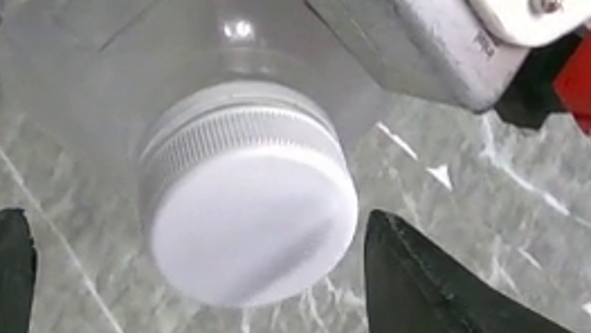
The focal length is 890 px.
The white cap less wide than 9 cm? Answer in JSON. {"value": true}
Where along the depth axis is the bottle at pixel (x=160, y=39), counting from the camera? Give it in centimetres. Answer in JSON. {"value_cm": 17.6}
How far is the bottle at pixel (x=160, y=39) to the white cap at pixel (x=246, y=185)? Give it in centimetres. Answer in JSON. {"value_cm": 4.1}
